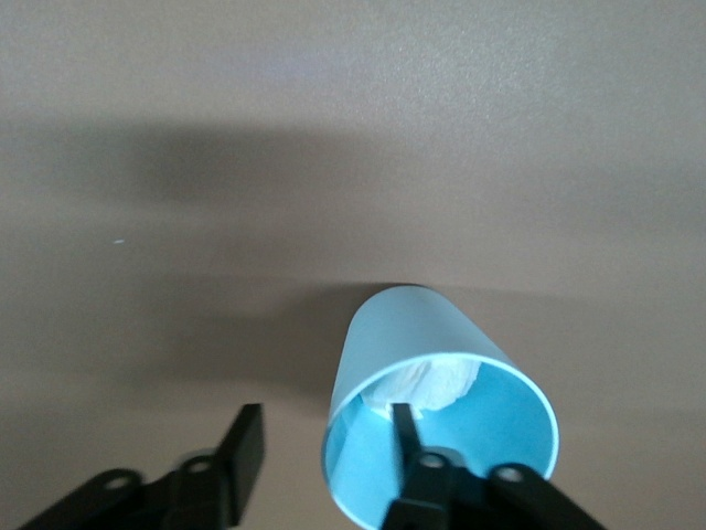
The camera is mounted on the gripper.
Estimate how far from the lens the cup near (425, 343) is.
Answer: Somewhere near 133 mm.
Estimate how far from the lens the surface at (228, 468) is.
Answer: Somewhere near 120 mm.
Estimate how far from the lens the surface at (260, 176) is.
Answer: Somewhere near 187 mm.
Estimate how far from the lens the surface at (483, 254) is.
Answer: Somewhere near 203 mm.
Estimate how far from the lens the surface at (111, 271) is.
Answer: Somewhere near 200 mm.
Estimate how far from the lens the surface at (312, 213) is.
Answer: Somewhere near 194 mm.
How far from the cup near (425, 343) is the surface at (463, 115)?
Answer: Just about 104 mm.
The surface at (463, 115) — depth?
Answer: The depth is 182 mm.
